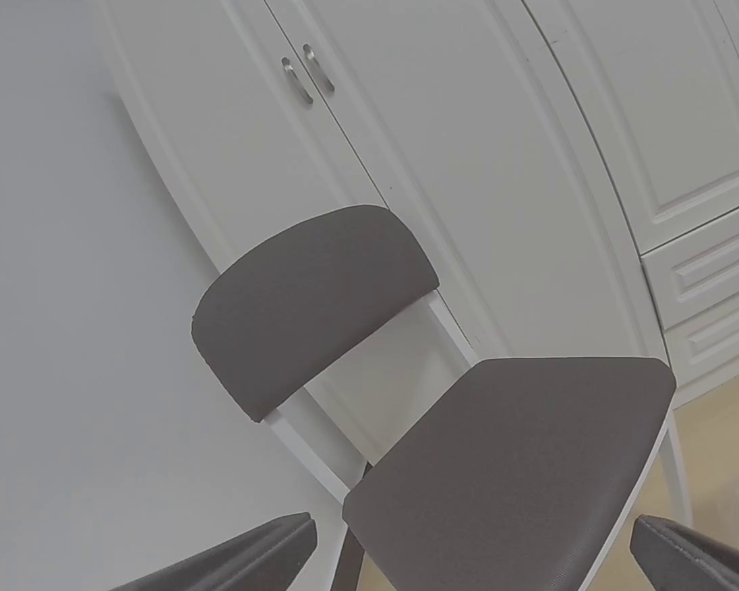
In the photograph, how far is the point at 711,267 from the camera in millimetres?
503

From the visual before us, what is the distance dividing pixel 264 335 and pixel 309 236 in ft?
0.55

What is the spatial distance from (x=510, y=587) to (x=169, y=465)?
2.347 feet

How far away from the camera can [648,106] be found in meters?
0.48

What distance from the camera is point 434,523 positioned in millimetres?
323

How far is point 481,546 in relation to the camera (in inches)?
10.21

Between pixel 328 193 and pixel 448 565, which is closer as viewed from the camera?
pixel 448 565

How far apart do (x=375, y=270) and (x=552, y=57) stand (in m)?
0.49

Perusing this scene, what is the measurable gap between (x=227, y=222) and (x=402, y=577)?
72.4 centimetres

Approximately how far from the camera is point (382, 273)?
1.915ft

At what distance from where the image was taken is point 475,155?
0.60 meters

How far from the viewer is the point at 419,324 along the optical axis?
720mm

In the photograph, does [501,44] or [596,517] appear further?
[501,44]

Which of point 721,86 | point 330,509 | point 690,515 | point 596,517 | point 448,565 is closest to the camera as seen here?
point 596,517

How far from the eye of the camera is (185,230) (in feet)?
3.57

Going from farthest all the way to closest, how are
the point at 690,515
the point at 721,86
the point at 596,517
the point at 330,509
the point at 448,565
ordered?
the point at 330,509 > the point at 721,86 > the point at 690,515 > the point at 448,565 > the point at 596,517

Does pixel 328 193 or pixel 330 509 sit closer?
pixel 328 193

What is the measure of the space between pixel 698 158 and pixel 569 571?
29.74 inches

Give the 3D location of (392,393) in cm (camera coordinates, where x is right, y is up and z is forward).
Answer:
(4.8, -22.3, 78.3)

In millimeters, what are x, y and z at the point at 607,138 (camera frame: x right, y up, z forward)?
(411, 309, 522)

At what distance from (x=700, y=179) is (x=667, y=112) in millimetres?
151

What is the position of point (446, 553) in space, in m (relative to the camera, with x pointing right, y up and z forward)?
(0.062, -0.249, 0.277)

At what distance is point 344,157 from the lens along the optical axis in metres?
0.66
